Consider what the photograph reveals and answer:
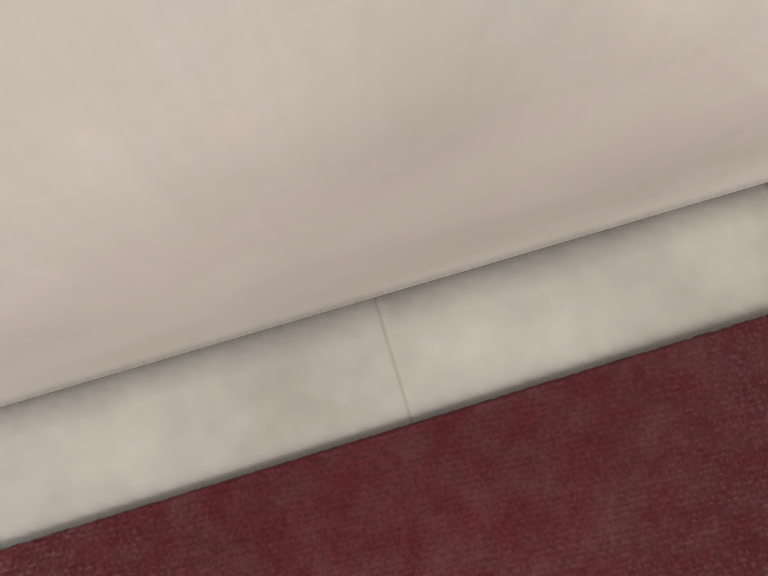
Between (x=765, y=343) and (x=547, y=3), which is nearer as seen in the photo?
(x=547, y=3)

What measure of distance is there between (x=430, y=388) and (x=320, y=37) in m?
0.535

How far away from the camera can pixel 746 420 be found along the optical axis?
69.4 centimetres

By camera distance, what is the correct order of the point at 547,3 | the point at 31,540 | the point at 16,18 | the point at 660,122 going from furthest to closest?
1. the point at 31,540
2. the point at 660,122
3. the point at 547,3
4. the point at 16,18

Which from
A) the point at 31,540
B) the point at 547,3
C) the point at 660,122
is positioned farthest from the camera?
the point at 31,540

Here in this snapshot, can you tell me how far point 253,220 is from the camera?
0.381 meters

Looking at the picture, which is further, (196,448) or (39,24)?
(196,448)

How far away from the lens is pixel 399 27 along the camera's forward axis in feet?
0.769

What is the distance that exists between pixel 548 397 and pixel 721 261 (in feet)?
0.888

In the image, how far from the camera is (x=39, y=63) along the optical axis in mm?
197

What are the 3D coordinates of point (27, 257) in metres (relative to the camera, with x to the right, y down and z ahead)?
(-0.191, -0.016, 0.336)

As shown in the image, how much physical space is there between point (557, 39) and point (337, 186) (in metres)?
0.147

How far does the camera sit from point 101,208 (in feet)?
1.004

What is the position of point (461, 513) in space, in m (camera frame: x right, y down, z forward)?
(0.083, 0.243, 0.674)

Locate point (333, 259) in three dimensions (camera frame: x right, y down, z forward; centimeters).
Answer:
(-4.2, -2.4, 52.1)

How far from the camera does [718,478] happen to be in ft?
2.237

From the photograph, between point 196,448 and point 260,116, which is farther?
point 196,448

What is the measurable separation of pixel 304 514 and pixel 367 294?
0.813 feet

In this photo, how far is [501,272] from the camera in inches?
29.20

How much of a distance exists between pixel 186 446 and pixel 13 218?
0.464 meters

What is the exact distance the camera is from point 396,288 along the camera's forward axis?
722 millimetres

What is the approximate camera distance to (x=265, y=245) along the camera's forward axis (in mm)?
434

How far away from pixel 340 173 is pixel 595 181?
27.0 centimetres
